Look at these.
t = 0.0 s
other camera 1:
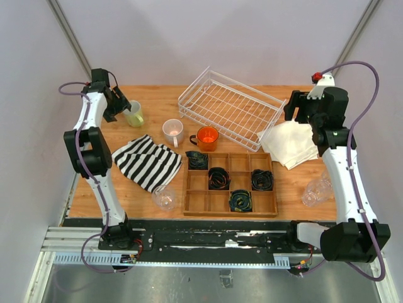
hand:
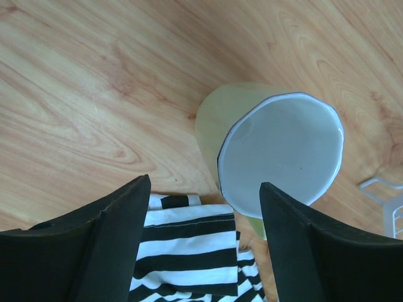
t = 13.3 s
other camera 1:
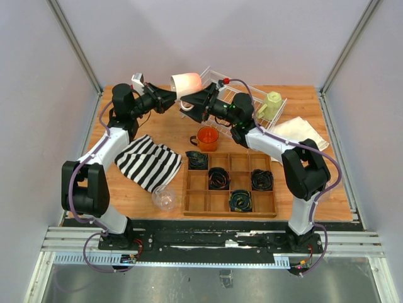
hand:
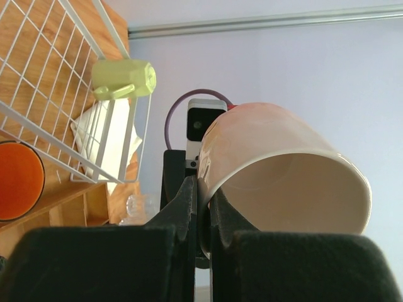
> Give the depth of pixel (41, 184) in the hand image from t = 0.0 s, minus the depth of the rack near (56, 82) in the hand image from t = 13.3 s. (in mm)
-222
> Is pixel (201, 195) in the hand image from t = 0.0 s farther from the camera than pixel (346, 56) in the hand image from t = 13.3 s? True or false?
false
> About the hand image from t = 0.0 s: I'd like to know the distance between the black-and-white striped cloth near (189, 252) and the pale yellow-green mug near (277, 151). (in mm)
147
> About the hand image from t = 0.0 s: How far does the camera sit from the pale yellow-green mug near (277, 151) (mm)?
200
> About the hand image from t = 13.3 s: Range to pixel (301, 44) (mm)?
784
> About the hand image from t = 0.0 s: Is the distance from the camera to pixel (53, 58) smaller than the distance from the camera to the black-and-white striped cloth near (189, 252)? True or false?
true
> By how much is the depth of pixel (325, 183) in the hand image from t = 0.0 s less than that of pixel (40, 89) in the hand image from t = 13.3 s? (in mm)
253
